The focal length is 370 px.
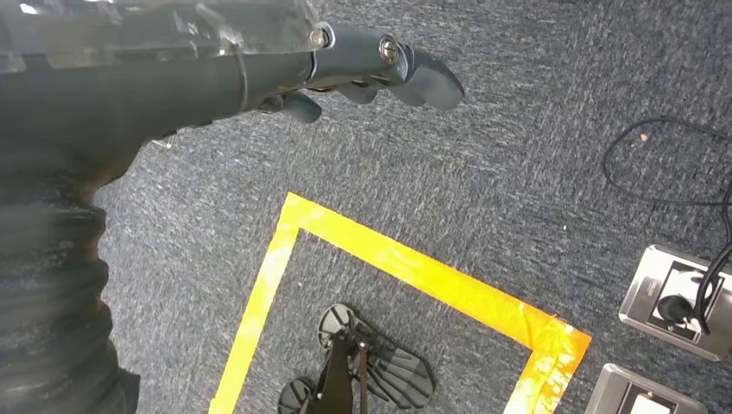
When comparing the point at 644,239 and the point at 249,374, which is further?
the point at 249,374

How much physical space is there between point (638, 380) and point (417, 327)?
32.1 centimetres

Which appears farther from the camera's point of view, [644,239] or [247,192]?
[247,192]

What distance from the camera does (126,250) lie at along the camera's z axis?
1.026 m

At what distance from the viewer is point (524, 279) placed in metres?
0.578

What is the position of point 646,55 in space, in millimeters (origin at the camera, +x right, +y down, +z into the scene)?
(397, -221, 525)

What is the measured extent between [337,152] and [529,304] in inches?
17.03

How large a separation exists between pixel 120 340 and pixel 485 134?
1099mm

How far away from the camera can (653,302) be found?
503 mm

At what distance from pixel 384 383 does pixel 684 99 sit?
2.051 ft

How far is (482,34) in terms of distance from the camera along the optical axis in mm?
617

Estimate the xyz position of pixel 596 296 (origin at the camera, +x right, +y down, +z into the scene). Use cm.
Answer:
(33.3, 12.6, 53.8)

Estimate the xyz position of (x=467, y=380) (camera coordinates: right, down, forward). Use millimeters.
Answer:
(164, 281, 609)

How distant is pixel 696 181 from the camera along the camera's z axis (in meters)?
0.498

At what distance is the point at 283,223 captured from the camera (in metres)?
0.782

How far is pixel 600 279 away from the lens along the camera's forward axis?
537 millimetres

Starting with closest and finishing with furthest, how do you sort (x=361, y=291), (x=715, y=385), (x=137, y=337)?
(x=715, y=385) < (x=361, y=291) < (x=137, y=337)

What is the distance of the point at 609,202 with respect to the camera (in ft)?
1.754

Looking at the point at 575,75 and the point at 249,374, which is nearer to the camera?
the point at 575,75

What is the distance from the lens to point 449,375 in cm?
62.1

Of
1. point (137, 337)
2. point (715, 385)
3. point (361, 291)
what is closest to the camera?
point (715, 385)

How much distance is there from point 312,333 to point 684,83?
73.2 cm
